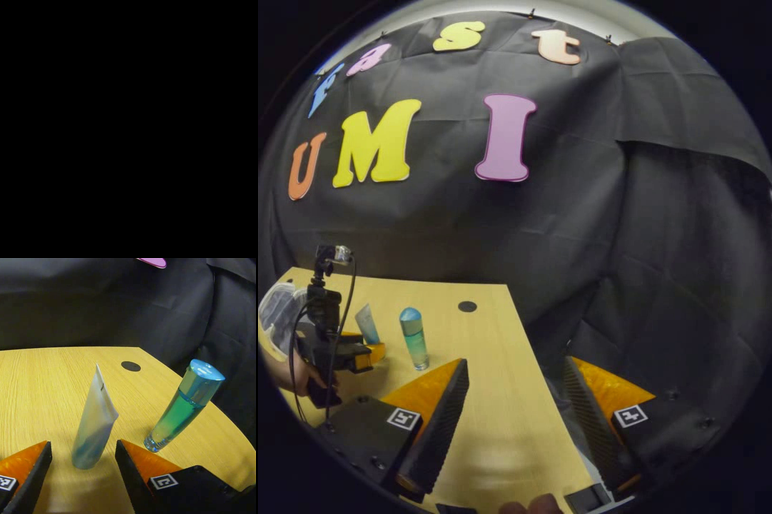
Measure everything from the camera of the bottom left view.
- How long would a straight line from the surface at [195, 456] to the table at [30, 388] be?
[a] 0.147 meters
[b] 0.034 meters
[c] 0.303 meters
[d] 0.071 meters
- c
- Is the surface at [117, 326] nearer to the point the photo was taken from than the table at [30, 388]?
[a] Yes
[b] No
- b
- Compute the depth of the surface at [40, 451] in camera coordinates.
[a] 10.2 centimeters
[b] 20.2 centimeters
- a
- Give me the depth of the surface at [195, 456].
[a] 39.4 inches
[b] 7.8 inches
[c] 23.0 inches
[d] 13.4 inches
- b
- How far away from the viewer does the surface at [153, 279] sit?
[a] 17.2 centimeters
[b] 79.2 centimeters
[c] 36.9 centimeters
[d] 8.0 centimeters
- c
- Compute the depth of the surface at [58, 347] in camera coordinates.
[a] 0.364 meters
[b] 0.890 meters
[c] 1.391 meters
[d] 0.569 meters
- a
